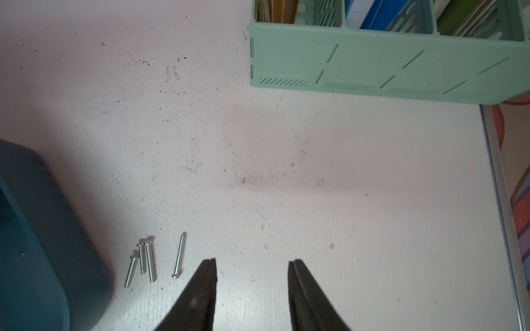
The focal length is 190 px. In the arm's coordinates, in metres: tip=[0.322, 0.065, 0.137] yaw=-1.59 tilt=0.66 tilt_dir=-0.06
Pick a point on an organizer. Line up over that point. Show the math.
Organizer: pixel (324, 56)
Spot straight below the gripper: (254, 232)
Error right in the image ≈ 0.070 m
Error up in the image ≈ 0.171 m
Image right, in the arm's axes = (cos(yaw), sin(yaw)) = (cos(-1.59), sin(-1.59)) = (-0.019, -1.000)
Image up, in the arm's axes = (-sin(yaw), cos(yaw)) = (1.000, -0.019)
Move = error right · image right + error up · image up = 0.070 · (-0.019, -1.000) + 0.171 · (1.000, -0.019) = (0.170, -0.073) m
Target = tip + move = (0.322, 0.065) + (0.170, -0.073) = (0.492, -0.008) m
Length of the move = √(0.170² + (-0.073)²) = 0.185 m
Lined up to begin with (within 0.02 m)? 0.185 ≥ 0.02, so no
